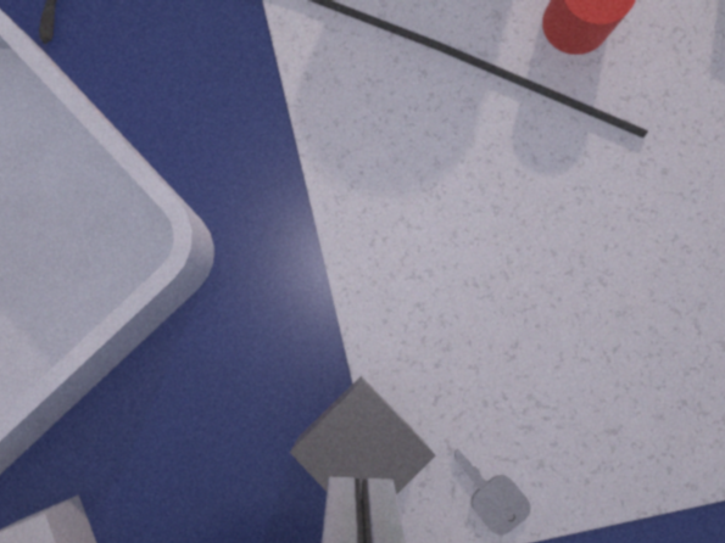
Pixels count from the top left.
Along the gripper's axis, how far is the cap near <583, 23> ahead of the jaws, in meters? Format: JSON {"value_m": 0.178}
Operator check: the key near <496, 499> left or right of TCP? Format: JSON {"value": "right"}
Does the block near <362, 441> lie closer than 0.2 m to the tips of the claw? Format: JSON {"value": true}
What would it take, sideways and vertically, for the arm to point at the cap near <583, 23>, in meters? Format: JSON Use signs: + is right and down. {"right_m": 0.104, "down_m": -0.116}
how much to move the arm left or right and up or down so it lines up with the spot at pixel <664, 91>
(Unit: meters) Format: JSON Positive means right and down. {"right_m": 0.152, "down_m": -0.087}
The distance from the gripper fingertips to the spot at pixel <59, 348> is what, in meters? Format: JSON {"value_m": 0.200}
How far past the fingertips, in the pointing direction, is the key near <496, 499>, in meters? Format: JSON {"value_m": 0.103}
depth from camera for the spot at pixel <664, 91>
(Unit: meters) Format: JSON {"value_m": 0.290}
